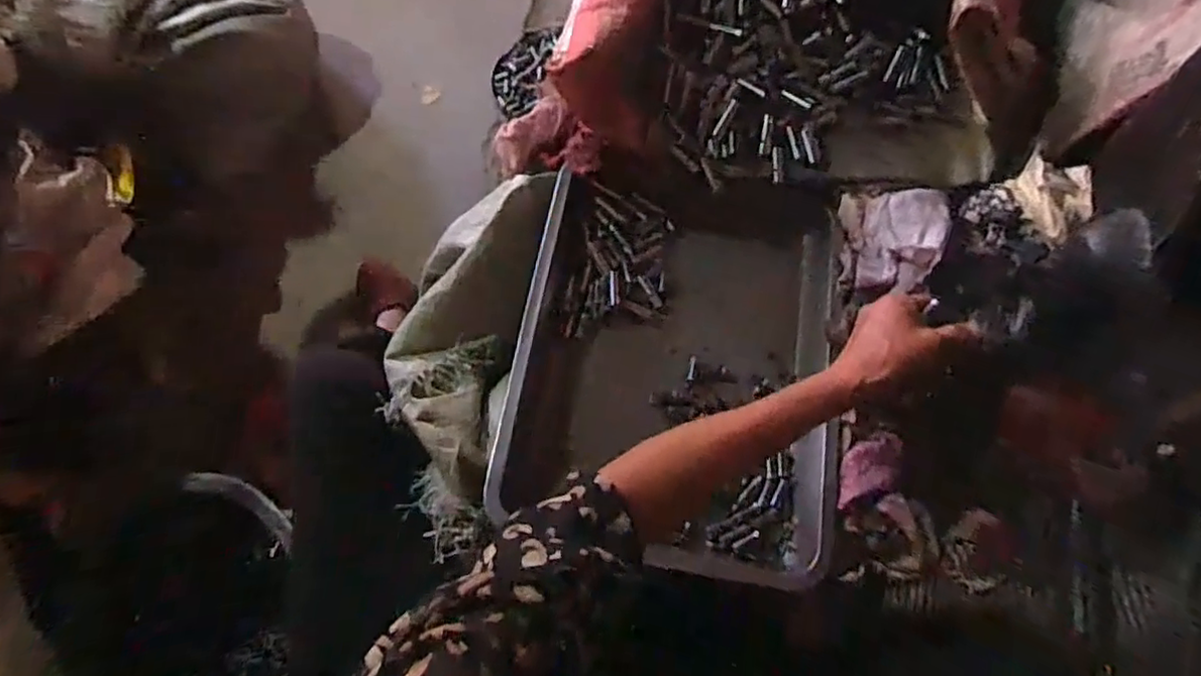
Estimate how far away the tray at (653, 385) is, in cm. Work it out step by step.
Edge pixels: (735, 189), (735, 582)
Real size: about 35.3 cm
Size in pixels = 582 - 189 = 393 px
Focal length: about 660 px
Distance = focal length * real size / size in pixels = 660 * 35.3 / 393 = 59.3 cm
